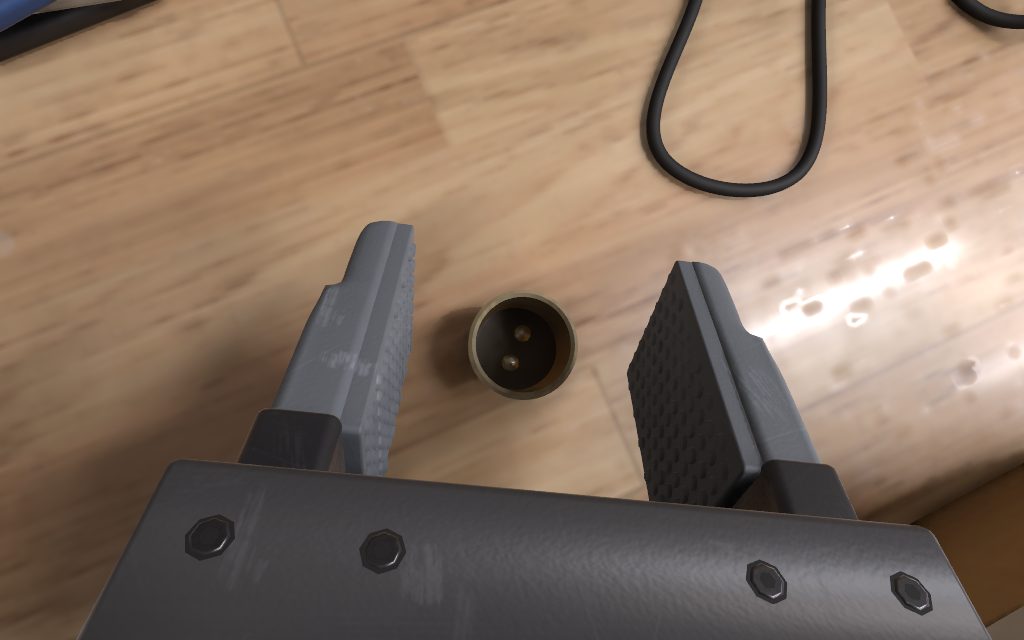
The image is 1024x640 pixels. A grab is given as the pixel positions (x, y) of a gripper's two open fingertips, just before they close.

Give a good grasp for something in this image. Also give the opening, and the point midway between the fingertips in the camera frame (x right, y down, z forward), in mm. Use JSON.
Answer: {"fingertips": [[476, 272], [557, 424]], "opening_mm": 53, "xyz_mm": [2, 9, 173]}

